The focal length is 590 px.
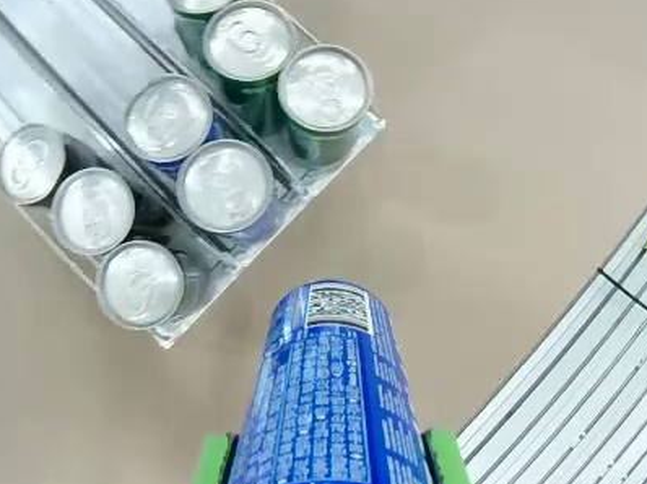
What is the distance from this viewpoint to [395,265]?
463 mm

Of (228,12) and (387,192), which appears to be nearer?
(228,12)

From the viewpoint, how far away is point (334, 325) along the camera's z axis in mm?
171

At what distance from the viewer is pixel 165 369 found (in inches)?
17.80

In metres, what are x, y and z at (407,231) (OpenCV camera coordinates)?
(0.067, -0.009, 0.465)

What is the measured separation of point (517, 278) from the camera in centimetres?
46.7

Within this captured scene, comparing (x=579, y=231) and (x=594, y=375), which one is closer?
(x=579, y=231)

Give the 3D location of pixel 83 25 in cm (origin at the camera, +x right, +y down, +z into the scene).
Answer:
(-20.8, -19.1, 45.8)

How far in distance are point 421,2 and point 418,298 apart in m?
0.254

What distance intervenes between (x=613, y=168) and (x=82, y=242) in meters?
0.433

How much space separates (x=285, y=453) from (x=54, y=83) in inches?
17.58

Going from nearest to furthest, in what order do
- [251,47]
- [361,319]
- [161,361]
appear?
1. [361,319]
2. [251,47]
3. [161,361]

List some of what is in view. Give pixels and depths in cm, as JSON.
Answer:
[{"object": "ninth blue can", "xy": [327, 429], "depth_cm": 11.8}]

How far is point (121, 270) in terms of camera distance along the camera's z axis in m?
0.330

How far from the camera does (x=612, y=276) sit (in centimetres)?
61.0

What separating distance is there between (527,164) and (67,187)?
35.7cm

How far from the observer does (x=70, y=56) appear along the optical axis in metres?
0.456

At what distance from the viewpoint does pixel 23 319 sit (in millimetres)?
450
